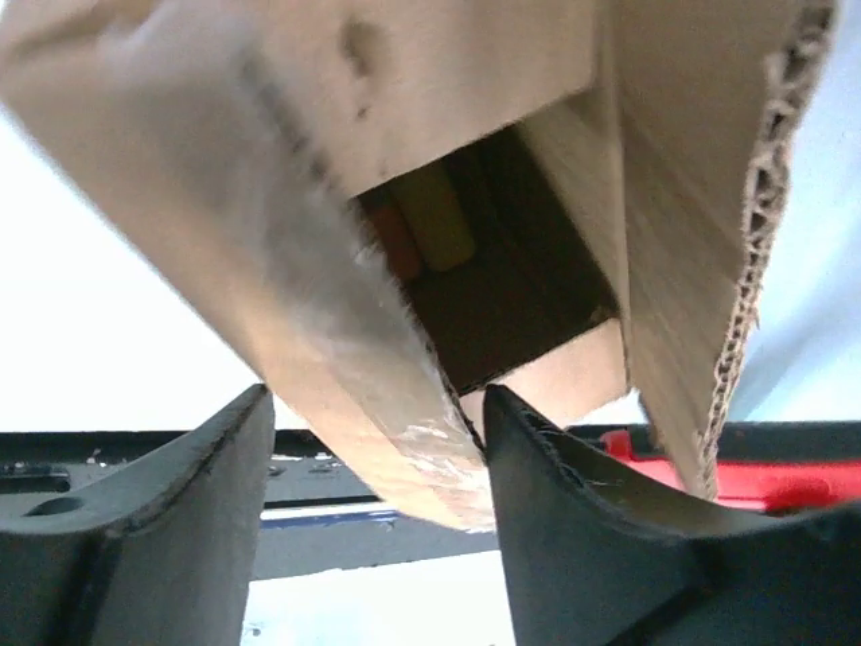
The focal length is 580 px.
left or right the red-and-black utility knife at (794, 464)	right
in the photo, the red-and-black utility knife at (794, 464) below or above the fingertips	below
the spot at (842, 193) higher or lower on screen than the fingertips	higher
